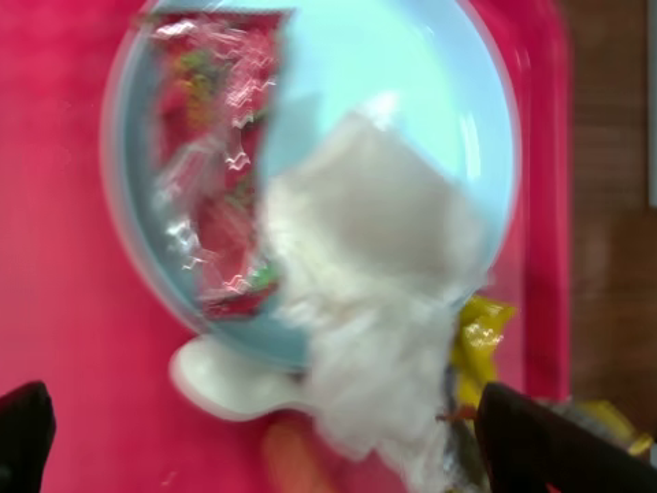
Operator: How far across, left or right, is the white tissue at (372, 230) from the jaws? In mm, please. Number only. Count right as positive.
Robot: 38
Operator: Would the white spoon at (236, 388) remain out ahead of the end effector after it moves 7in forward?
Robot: No.
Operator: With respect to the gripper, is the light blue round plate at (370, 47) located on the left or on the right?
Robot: right
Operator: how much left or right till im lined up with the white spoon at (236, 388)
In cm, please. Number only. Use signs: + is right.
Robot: -1.3
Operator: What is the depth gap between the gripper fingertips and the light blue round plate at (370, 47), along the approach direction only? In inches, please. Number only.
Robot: 6.2
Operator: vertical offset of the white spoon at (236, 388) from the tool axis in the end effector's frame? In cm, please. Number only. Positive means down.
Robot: 6.8
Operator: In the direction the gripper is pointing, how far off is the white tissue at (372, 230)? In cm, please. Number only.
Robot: 7.7
